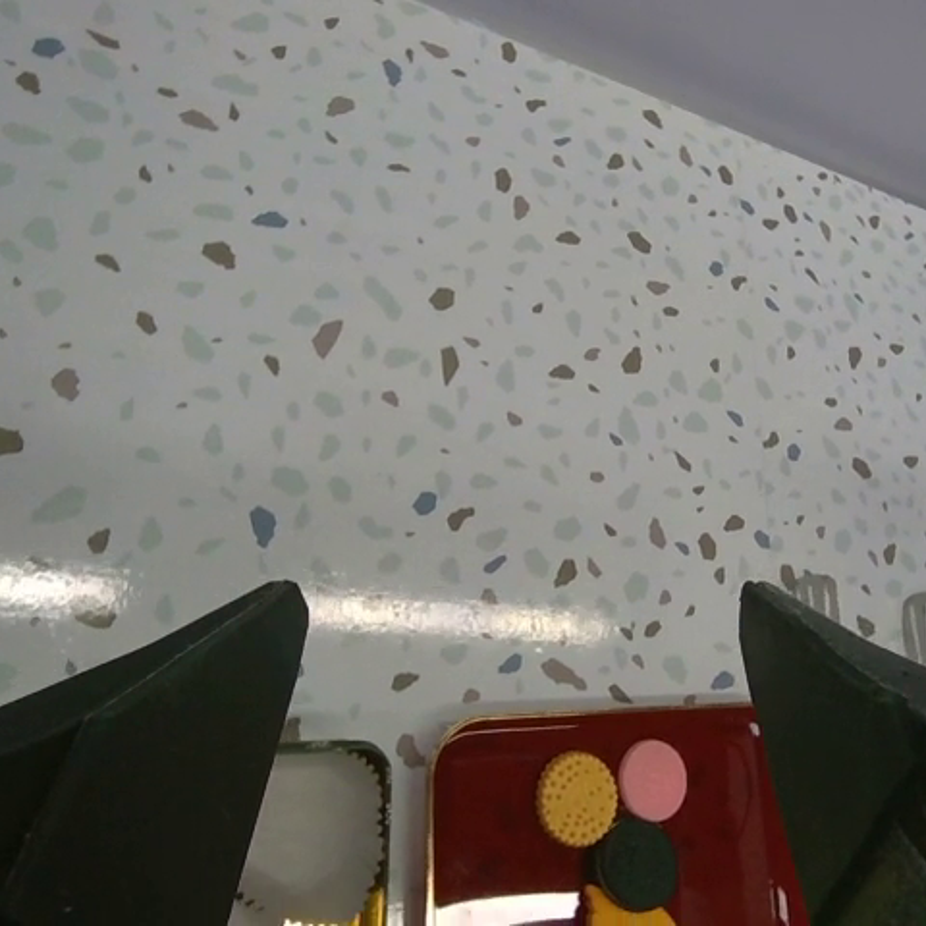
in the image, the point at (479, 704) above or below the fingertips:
below
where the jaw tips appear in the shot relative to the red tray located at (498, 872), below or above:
above
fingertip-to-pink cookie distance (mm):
331
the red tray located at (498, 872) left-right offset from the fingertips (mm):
left by 23
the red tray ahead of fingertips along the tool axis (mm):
21
